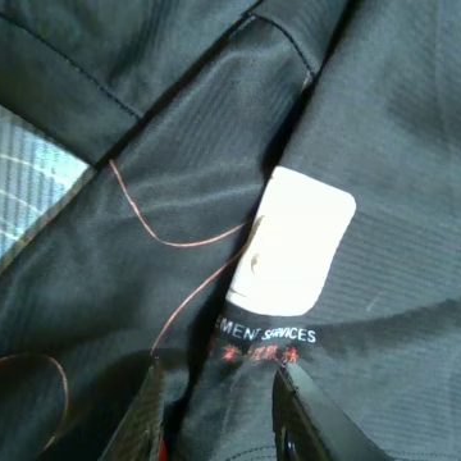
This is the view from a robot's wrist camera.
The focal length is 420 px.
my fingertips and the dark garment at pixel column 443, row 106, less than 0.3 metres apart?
yes
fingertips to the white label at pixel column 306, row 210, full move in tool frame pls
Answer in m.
right 0.028 metres, then up 0.020 metres, then forward 0.051 metres
